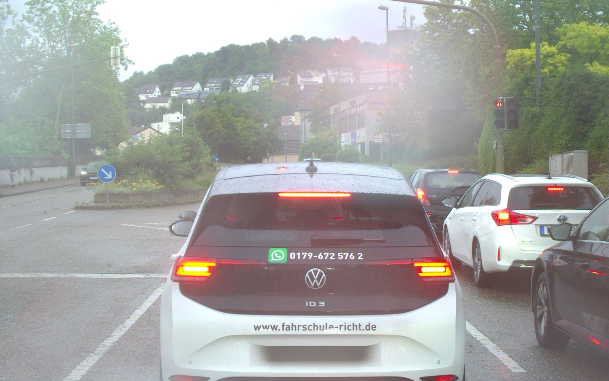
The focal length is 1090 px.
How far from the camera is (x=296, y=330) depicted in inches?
225

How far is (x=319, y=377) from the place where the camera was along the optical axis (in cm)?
570

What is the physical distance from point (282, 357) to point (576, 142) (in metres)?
24.5

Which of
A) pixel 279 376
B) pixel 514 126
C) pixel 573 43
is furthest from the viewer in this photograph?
pixel 573 43

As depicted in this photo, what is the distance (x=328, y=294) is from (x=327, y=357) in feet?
1.10

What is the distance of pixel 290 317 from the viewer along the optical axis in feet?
19.0

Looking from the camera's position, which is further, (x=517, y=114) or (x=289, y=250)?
(x=517, y=114)

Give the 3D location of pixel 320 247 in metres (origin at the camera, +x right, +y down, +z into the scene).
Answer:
(0.10, 0.32, 5.78)

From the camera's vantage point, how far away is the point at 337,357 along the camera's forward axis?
5720 mm

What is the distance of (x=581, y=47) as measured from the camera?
5296 centimetres

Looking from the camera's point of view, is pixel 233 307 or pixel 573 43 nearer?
pixel 233 307

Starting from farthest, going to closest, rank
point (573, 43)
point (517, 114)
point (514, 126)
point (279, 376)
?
point (573, 43) → point (514, 126) → point (517, 114) → point (279, 376)

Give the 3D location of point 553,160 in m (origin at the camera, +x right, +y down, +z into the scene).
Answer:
(6.98, -0.71, 30.27)

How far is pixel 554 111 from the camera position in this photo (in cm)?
3139

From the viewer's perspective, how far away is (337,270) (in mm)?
5776

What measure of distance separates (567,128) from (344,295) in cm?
2525

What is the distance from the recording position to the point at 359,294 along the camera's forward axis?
5734 millimetres

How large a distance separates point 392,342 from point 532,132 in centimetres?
2739

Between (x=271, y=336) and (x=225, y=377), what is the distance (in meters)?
0.34

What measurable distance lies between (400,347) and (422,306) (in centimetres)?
27

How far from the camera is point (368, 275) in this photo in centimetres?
581

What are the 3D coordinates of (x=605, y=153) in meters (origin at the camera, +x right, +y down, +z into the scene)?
(7.66, -0.84, 27.51)

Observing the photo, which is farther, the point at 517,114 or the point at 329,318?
the point at 517,114
